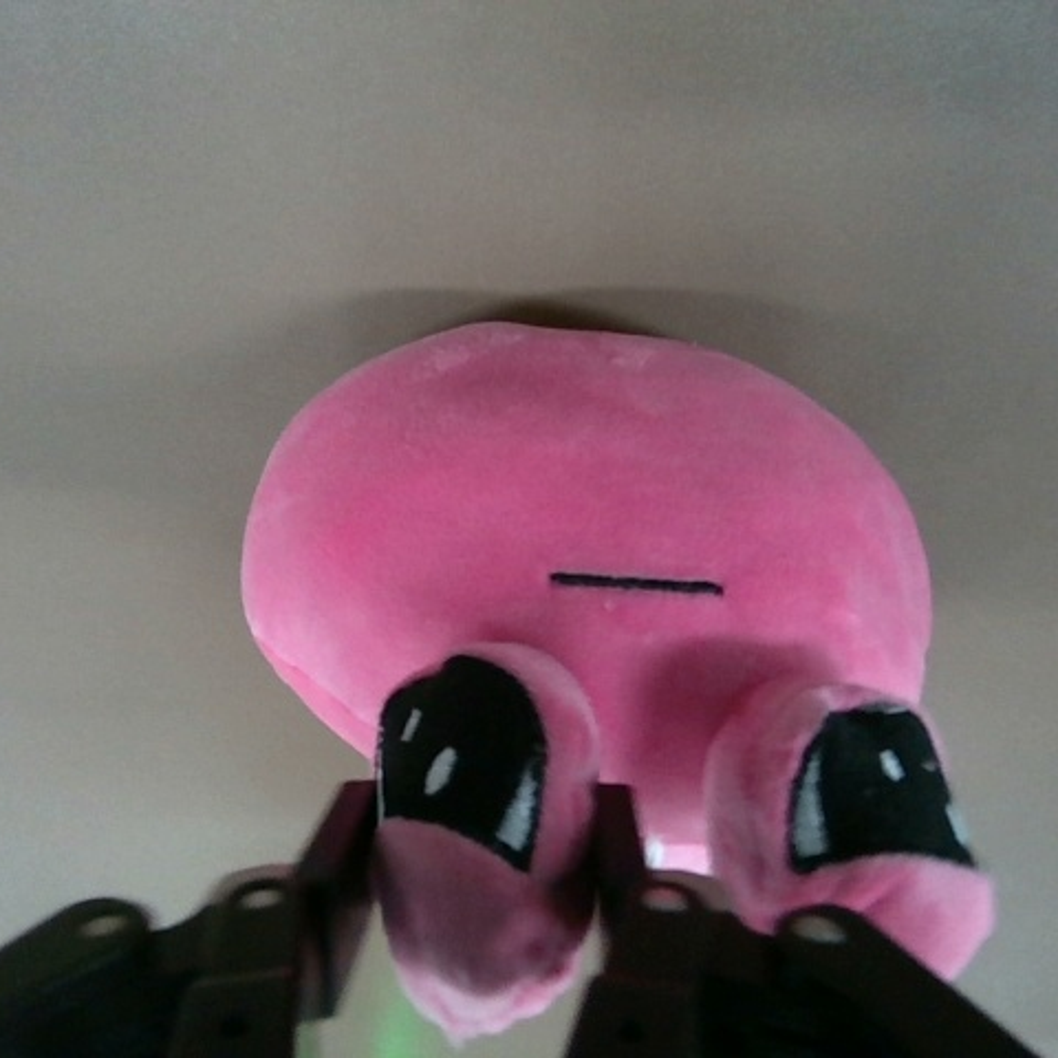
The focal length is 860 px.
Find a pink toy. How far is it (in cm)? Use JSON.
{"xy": [556, 560], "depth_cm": 17.8}
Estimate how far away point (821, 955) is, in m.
0.104
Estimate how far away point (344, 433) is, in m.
0.206
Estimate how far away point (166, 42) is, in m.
0.230
